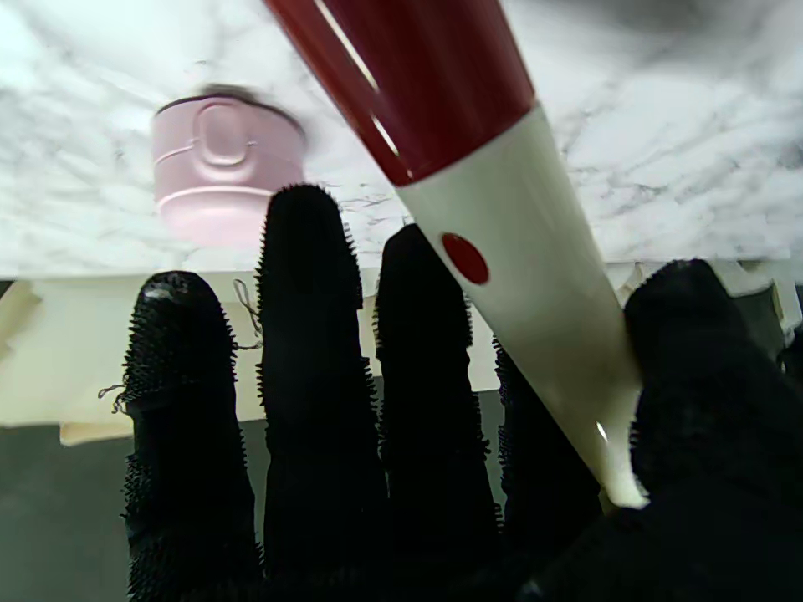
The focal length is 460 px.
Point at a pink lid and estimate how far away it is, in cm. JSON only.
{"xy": [229, 143], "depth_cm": 17.7}
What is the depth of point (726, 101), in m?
0.226
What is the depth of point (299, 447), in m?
0.080
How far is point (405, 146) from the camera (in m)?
0.063
